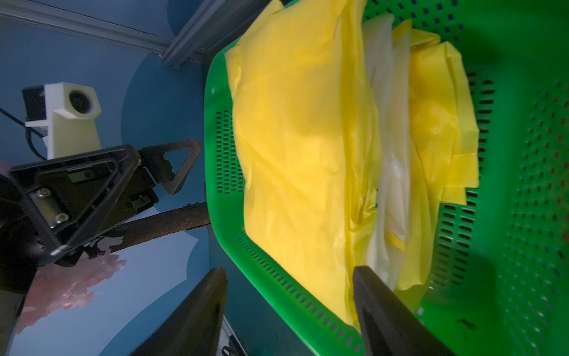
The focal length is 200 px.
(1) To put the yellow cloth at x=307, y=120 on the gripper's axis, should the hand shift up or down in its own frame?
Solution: You'd move up.
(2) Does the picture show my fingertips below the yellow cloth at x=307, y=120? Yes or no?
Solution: Yes.
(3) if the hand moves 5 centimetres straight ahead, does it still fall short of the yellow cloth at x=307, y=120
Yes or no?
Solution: Yes.
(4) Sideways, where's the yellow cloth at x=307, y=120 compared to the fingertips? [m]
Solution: From here, 0.016 metres right.
